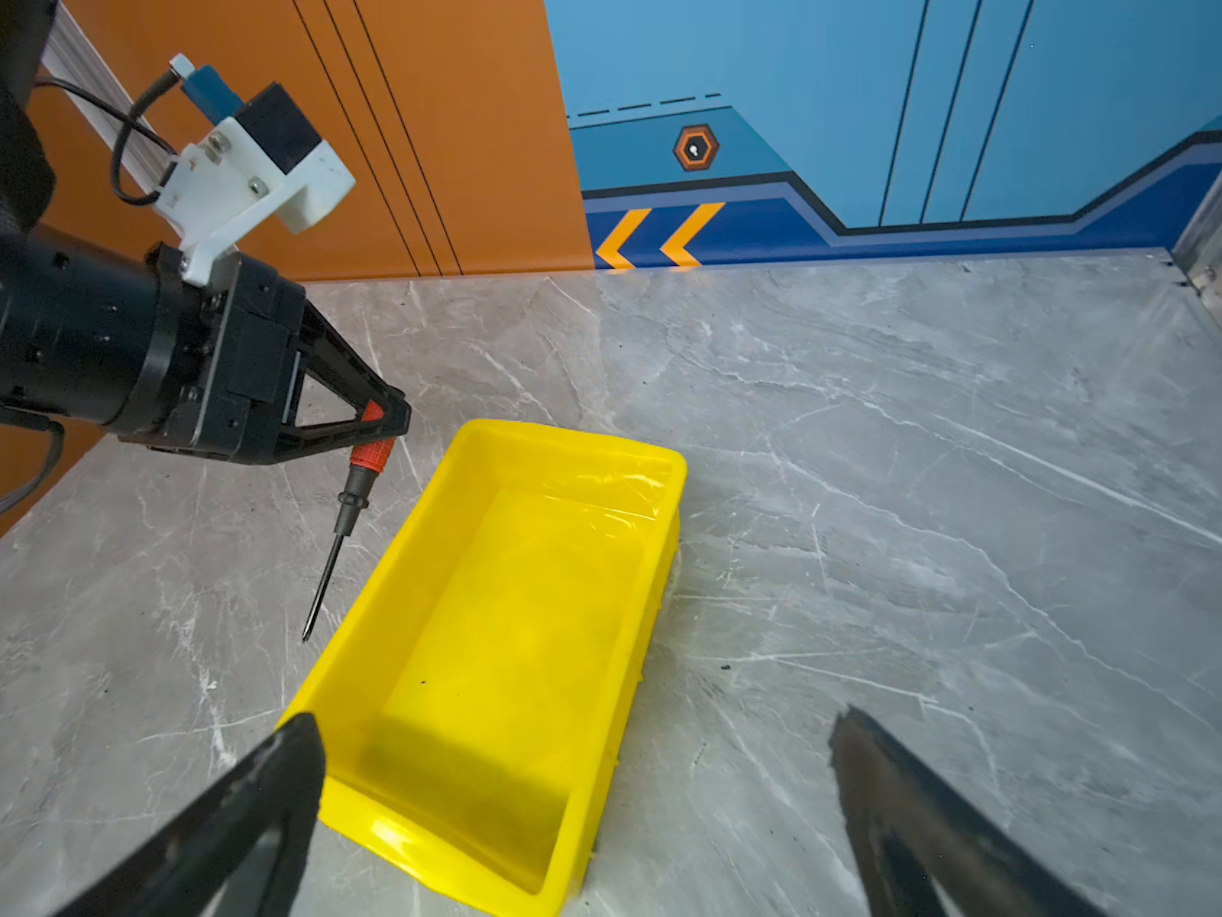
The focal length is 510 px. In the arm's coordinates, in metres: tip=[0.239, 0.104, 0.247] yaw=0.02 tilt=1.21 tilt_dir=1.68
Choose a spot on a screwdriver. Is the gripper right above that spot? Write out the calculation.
Screwdriver: at (347, 509)
Spot straight below the gripper: (674, 863)
Gap right in the picture ≈ -0.135 m
Gap up in the picture ≈ 0.125 m
Picture right, in the arm's axes = (cos(yaw), sin(yaw)) = (cos(0.02), sin(0.02)) = (1.000, 0.020)
Picture up, in the arm's axes = (-sin(yaw), cos(yaw)) = (-0.020, 1.000)
Move = gap right · picture right + gap up · picture up = -0.135 · (1.000, 0.020) + 0.125 · (-0.020, 1.000) = (-0.138, 0.122) m
Goal = tip + move = (0.239, 0.104) + (-0.138, 0.122) = (0.101, 0.226) m
Length of the move = √((-0.138)² + 0.122²) = 0.184 m
Lined up (within 0.02 m)? 0.184 ≥ 0.02, so no
